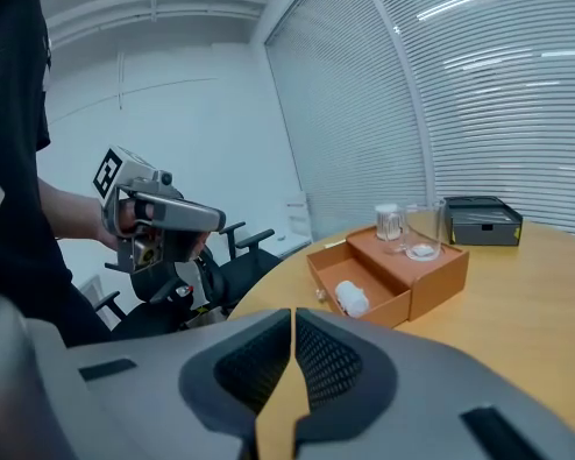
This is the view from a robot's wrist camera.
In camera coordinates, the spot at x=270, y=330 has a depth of 3.4 inches.
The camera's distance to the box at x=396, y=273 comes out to 10.0 inches.
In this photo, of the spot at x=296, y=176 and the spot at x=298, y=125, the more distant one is the spot at x=296, y=176.
